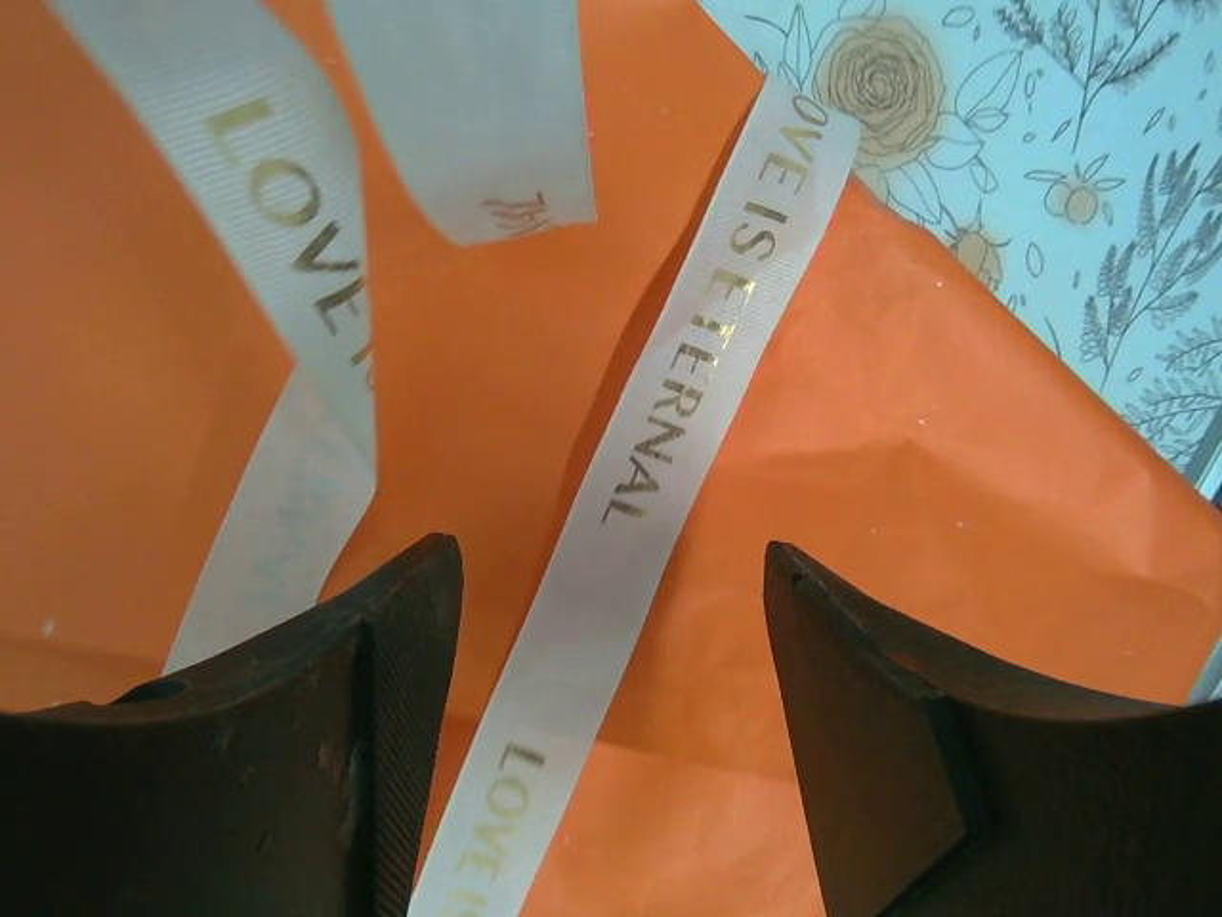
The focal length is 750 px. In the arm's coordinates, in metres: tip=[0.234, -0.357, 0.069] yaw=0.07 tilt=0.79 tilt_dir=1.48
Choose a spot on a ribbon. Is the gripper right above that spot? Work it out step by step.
Ribbon: pixel (650, 442)
Spot straight below the gripper: (599, 538)
Offset right in the image ≈ 0.012 m
Offset up in the image ≈ 0.021 m
Image right, in the arm's axes = (cos(yaw), sin(yaw)) = (cos(0.07), sin(0.07)) = (0.998, 0.070)
Image up, in the arm's axes = (-sin(yaw), cos(yaw)) = (-0.070, 0.998)
Move = offset right × image right + offset up × image up = 0.012 × (0.998, 0.070) + 0.021 × (-0.070, 0.998) = (0.011, 0.022) m
New position = tip + move = (0.234, -0.357) + (0.011, 0.022) = (0.245, -0.335) m
Length of the move = √(0.011² + 0.022²) = 0.025 m
Lined up (within 0.02 m)? 0.025 ≥ 0.02, so no
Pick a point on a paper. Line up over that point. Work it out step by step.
Paper: pixel (917, 478)
Spot straight below the gripper: (599, 538)
Offset right in the image ≈ 0.076 m
Offset up in the image ≈ 0.012 m
Image right, in the arm's axes = (cos(yaw), sin(yaw)) = (cos(0.07), sin(0.07)) = (0.998, 0.070)
Image up, in the arm's axes = (-sin(yaw), cos(yaw)) = (-0.070, 0.998)
Move = offset right × image right + offset up × image up = 0.076 × (0.998, 0.070) + 0.012 × (-0.070, 0.998) = (0.075, 0.017) m
New position = tip + move = (0.234, -0.357) + (0.075, 0.017) = (0.309, -0.340) m
Length of the move = √(0.075² + 0.017²) = 0.077 m
Lined up already (within 0.02 m)? 0.077 ≥ 0.02, so no
